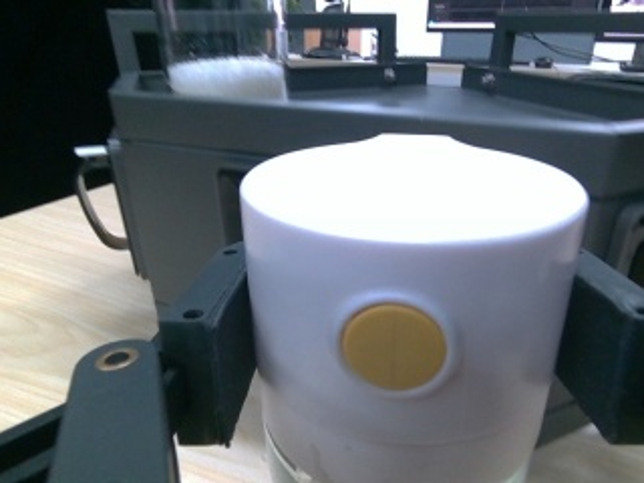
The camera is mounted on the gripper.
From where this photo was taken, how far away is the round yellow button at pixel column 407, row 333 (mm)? 59 millimeters
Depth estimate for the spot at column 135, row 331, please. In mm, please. 277 millimeters
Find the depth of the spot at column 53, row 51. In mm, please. 1156 millimeters
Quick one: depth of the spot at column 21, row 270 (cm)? 35.0 centimeters
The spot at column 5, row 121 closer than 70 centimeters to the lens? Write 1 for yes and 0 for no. 0
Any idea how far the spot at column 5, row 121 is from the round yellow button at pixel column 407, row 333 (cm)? 134.4 centimeters
